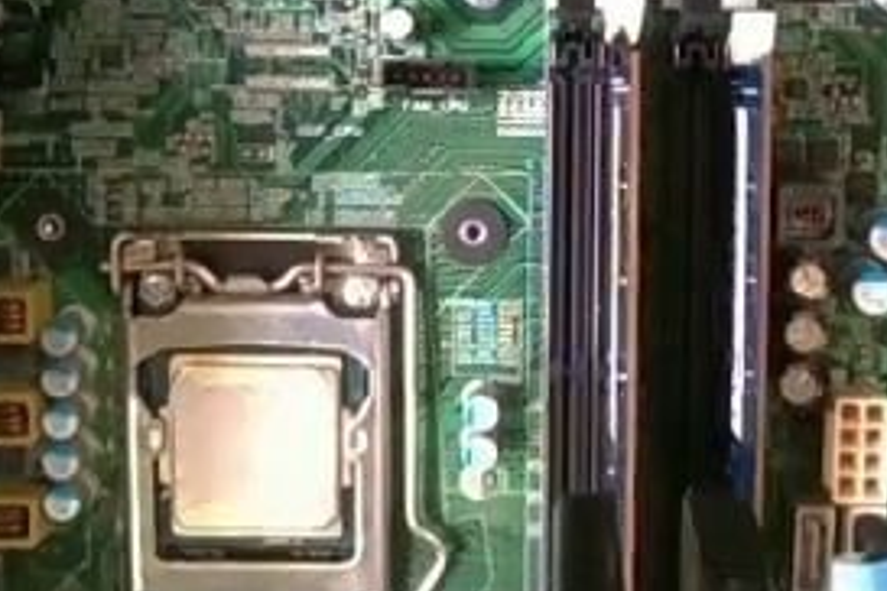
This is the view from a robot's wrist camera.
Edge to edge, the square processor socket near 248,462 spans 3.1 cm.
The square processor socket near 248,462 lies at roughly 22.5 cm from the camera.
